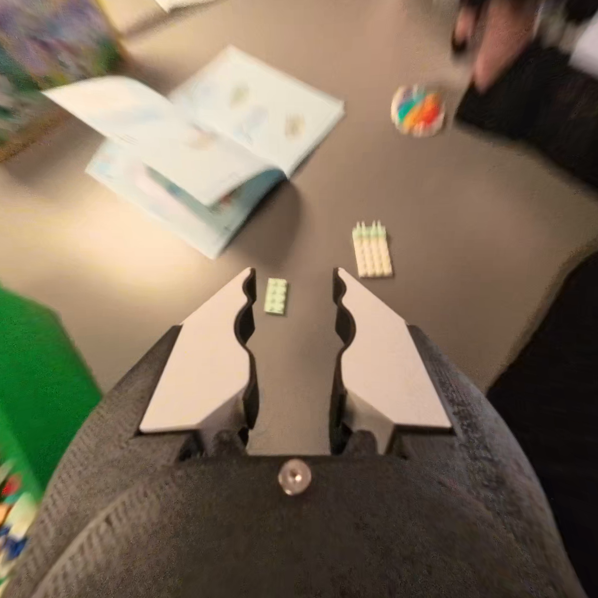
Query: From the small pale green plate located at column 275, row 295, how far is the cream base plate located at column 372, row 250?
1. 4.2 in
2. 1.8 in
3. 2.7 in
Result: 1.
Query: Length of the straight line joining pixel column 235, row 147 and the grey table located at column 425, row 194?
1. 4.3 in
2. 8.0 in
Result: 2.
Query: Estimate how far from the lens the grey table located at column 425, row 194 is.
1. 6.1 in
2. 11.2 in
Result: 2.
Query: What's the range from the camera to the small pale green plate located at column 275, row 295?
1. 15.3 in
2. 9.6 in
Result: 2.
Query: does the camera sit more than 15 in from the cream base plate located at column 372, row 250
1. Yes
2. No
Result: 2.
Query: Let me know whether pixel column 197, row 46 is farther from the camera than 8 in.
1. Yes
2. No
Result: 1.
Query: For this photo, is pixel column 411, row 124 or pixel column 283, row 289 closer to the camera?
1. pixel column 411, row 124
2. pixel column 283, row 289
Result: 2.
